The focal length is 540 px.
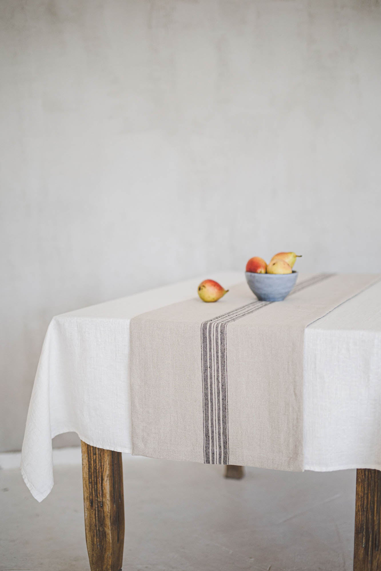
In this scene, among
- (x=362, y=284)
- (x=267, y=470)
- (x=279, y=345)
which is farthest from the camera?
(x=267, y=470)

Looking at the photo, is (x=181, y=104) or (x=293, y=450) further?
(x=181, y=104)

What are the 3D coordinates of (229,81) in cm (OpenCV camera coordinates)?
(20, -107, 283)

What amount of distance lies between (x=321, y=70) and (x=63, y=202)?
1.50 metres

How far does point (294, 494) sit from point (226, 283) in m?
1.00

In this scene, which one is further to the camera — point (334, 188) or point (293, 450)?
point (334, 188)

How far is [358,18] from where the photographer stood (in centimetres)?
272

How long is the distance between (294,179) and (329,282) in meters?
0.89

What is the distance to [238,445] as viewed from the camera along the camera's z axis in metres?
1.37

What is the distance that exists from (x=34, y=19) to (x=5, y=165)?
0.76 meters

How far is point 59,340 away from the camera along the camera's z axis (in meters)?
1.58

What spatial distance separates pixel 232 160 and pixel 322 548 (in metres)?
1.87

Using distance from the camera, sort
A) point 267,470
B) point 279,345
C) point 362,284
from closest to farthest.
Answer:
point 279,345 → point 362,284 → point 267,470

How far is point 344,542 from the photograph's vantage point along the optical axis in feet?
6.64

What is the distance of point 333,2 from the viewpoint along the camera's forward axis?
8.95ft

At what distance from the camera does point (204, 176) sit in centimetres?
289

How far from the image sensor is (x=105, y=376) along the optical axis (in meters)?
1.51

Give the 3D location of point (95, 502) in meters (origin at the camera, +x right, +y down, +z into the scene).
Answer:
(-0.29, 0.66, 1.65)

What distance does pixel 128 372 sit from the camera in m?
1.49

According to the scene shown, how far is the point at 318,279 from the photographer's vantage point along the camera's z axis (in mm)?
2242

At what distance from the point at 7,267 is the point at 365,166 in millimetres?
1952

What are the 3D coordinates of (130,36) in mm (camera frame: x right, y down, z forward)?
(-311, -1289, 2807)

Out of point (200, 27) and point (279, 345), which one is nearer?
point (279, 345)
